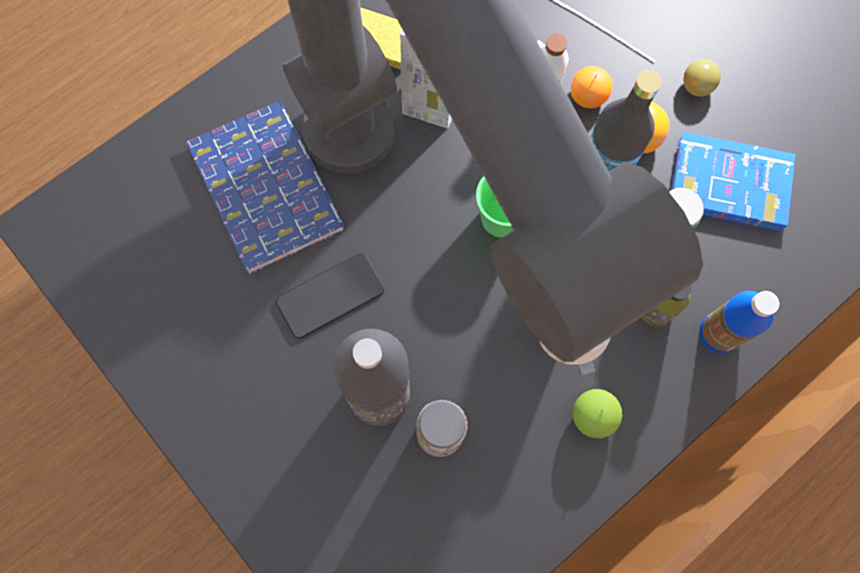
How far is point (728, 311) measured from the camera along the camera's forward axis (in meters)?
1.13

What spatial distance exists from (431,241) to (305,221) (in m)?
0.19

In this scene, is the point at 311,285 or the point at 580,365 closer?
the point at 580,365

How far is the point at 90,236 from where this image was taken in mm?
1277

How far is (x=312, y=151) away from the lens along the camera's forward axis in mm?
1286

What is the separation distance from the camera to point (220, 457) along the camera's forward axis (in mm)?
1191

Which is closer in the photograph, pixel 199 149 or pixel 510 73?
pixel 510 73

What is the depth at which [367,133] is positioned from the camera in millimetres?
1275

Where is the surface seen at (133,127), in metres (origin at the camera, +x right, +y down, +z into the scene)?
(-0.464, -0.248, 1.327)

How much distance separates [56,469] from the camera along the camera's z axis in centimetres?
186.6

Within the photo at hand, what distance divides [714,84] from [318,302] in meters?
0.69

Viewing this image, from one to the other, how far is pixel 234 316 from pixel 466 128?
715mm

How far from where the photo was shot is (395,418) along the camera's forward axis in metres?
1.19

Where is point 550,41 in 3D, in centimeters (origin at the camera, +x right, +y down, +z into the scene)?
(17.3, -35.1, 121.6)

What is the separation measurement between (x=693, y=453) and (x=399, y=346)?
0.78 m

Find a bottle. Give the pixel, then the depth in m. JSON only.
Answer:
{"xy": [374, 375], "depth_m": 0.947}

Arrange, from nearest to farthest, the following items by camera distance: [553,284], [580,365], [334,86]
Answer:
[553,284] < [580,365] < [334,86]

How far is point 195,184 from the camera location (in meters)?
1.30
